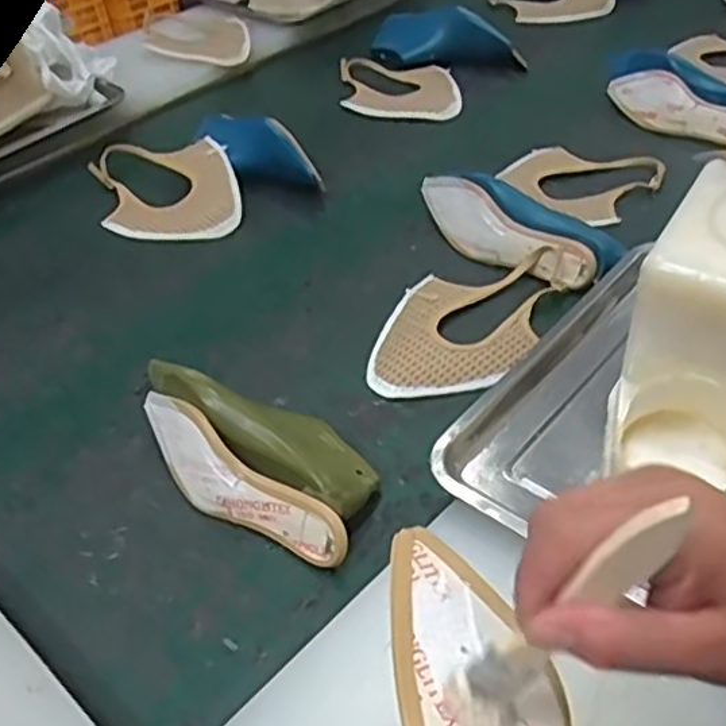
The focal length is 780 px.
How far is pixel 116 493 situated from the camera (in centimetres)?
70.9

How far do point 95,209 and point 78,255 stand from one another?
0.110 metres

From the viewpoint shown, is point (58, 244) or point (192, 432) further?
point (58, 244)

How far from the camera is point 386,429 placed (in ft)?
2.405

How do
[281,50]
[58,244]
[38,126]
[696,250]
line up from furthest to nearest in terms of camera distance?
[281,50], [38,126], [58,244], [696,250]

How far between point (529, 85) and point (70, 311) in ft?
2.706

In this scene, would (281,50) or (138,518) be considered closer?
(138,518)

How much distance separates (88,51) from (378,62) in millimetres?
514

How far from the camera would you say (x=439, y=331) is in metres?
0.818

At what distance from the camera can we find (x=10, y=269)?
3.350ft

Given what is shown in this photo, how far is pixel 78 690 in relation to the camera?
1.831ft

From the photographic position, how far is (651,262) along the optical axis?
1.756 feet

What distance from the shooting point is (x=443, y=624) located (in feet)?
1.133

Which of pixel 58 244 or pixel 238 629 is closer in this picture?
pixel 238 629

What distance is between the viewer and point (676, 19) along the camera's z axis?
146.5 centimetres

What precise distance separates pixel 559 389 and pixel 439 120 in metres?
0.667

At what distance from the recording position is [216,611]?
1.975 feet

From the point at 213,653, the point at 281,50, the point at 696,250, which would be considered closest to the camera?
the point at 696,250

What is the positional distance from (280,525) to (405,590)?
0.963 ft

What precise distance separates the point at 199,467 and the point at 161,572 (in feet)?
0.302

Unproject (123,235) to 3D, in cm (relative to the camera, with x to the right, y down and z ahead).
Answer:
(-31.0, -16.4, 103.1)

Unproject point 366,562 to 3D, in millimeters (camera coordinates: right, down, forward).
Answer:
(3, 160, 616)

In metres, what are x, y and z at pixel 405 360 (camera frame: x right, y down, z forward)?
(0.044, -0.002, 0.791)
